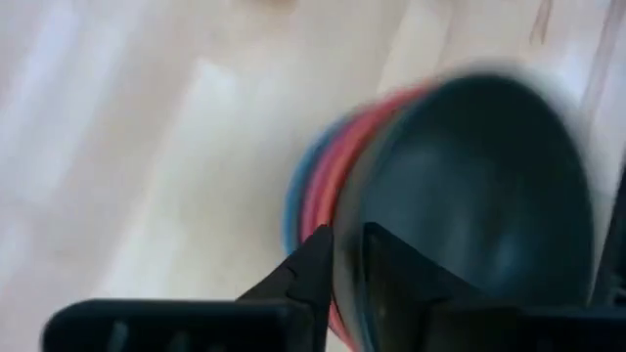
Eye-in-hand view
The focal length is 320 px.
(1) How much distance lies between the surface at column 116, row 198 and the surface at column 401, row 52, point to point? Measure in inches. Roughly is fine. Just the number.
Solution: 10
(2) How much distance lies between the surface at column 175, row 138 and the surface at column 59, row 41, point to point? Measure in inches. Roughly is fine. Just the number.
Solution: 4
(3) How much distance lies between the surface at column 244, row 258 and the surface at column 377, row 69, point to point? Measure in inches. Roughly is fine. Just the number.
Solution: 8
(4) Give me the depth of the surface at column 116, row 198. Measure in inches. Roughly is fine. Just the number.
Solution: 9
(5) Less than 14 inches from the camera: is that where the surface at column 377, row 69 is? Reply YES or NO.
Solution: YES
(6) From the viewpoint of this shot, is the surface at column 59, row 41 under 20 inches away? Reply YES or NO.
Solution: YES
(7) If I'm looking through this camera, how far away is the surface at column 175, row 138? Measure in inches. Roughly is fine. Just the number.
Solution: 9
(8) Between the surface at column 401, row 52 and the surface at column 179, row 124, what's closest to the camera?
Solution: surface at column 179, row 124
